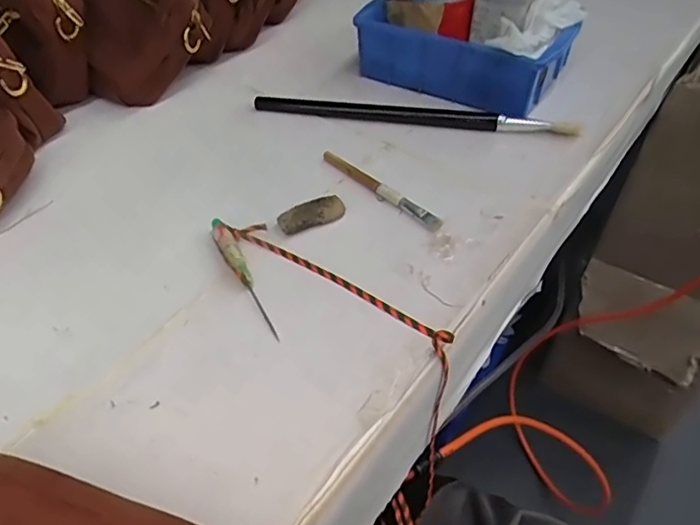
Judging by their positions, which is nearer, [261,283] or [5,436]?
[5,436]

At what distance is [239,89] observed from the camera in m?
0.605

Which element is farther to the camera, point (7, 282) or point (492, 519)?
point (492, 519)

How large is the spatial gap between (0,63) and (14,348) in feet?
0.799

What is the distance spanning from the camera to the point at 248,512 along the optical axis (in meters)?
0.293

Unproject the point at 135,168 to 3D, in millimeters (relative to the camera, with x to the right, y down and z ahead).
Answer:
(-195, -86, 522)

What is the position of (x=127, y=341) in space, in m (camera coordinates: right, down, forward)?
(-0.143, 0.051, 0.369)

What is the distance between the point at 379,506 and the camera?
37.3 centimetres

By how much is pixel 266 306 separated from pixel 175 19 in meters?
0.324

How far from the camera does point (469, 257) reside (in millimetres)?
415

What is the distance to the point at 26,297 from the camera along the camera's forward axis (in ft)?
1.301

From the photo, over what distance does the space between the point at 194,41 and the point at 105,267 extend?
0.258 meters

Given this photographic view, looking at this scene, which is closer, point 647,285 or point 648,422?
point 647,285

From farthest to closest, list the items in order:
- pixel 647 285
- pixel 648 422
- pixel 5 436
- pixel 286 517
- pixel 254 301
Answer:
pixel 648 422 > pixel 647 285 > pixel 254 301 > pixel 5 436 > pixel 286 517

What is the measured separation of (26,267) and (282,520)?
0.895 feet

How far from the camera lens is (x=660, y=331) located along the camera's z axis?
0.906m

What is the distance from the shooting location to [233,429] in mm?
328

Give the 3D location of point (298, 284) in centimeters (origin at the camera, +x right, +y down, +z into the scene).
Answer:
(-3.6, 1.5, 40.1)

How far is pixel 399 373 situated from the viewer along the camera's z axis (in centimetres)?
34.4

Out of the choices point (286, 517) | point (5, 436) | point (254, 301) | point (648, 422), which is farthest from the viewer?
point (648, 422)

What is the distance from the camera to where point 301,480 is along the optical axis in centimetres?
30.4

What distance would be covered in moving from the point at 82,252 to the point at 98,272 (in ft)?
0.095

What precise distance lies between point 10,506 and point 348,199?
0.301 metres
